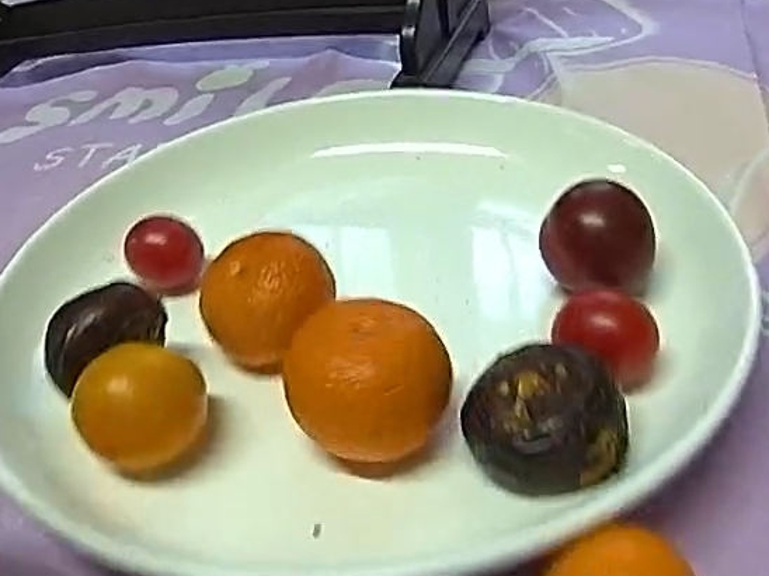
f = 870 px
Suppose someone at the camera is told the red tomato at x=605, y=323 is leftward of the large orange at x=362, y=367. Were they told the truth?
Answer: no
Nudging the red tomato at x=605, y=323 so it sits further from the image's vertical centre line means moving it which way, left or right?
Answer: right
